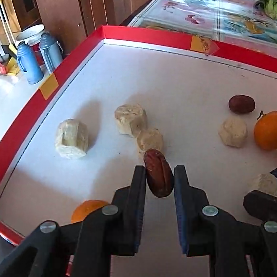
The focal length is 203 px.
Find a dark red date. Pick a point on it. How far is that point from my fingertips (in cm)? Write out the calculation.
Where the fingertips would meet: pixel (157, 174), depth ≈ 13.1 cm
Dark red date: pixel (159, 176), depth ≈ 11.4 cm
Forward = object depth - fingertip depth = 11.4 - 13.1 = -1.7 cm
Right of the fingertips ≈ 0.1 cm
Down from the fingertips ≈ -0.3 cm
Straight-line distance = √(forward² + right² + down²) = √((-1.7)² + 0.1² + (-0.3)²) = 1.7 cm
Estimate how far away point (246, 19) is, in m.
0.36
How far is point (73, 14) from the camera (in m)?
1.18
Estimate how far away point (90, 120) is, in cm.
17.3
